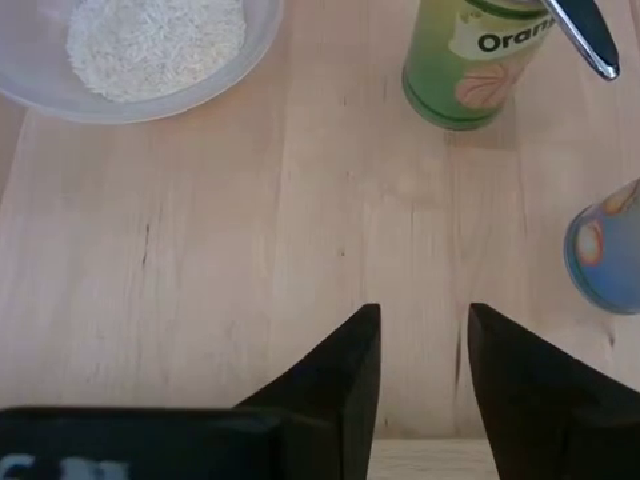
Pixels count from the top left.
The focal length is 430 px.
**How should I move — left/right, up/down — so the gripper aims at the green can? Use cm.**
right: 3.2 and up: 7.6

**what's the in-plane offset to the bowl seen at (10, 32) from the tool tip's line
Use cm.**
left: 19.7 and up: 8.2

